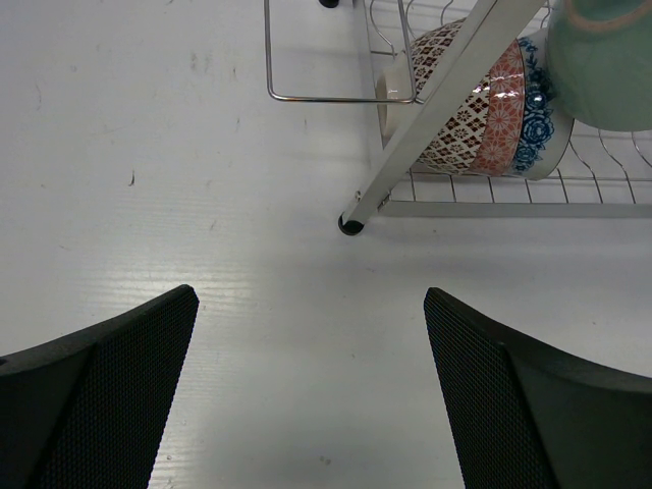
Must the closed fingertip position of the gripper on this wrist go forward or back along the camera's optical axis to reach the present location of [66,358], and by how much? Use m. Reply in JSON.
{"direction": "back", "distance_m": 0.070}

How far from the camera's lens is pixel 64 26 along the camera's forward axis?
1.205 ft

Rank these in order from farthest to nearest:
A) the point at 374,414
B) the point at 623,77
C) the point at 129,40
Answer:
1. the point at 129,40
2. the point at 374,414
3. the point at 623,77

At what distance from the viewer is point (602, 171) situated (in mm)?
436

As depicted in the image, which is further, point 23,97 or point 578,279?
point 578,279

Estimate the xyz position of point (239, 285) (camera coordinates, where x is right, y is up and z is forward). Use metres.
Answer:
(-0.071, -0.032, 0.335)

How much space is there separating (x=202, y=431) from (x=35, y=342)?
142 millimetres

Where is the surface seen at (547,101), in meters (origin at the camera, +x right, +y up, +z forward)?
(0.154, 0.100, 0.272)

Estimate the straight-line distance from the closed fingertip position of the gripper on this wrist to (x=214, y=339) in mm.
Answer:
197

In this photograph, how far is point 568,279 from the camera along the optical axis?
39.5cm

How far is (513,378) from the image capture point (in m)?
0.08

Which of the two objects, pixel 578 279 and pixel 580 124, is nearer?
pixel 578 279

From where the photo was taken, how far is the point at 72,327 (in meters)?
0.30

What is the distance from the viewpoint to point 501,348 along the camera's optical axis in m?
0.09

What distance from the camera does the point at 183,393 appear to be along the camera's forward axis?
0.30 m

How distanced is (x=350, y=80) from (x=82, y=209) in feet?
0.92

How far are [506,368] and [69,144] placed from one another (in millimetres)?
381

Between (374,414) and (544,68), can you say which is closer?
(544,68)

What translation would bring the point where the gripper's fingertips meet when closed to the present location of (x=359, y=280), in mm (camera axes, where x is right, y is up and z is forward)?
(37, -12, 205)

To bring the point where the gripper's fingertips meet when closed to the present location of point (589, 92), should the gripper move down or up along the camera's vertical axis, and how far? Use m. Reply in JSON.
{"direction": "up", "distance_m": 0.107}

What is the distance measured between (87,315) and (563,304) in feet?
1.40

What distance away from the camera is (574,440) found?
60mm

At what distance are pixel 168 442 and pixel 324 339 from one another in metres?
0.14

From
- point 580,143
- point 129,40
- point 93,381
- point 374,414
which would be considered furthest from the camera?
point 580,143

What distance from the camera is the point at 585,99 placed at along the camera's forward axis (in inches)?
9.17

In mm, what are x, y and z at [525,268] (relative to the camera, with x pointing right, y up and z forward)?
(197, -21, 389)

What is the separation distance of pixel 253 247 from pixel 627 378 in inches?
11.85
